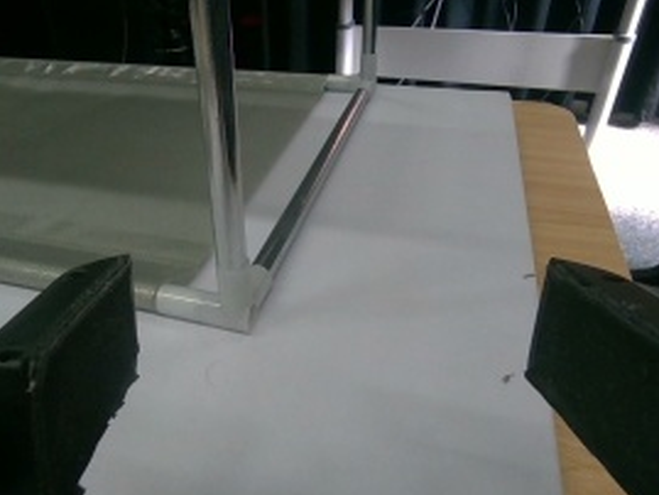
- How far back from the lens is the point at 180,260? Answer in mm.
= 217
- What's the distance to the point at 268,258 from the camera position? Answer in mm.
= 210
- I want to know how far the point at 307,256 is from the camera. Answer in mm.
= 226
- What distance is the point at 650,133 from the camera at? Answer in mm.
= 1842
- Give me the range from the camera to the point at 322,329. Answer in mm.
= 188
- Which of the point at 500,67 and the point at 202,25 is at the front, depth-wise?
= point at 202,25
- Based on this photo, what's the distance between the point at 322,329 and the point at 202,25? Answer in mm.
= 105
- Checking: how far is the point at 268,258 from the point at 500,67? Answer in mm.
= 1538
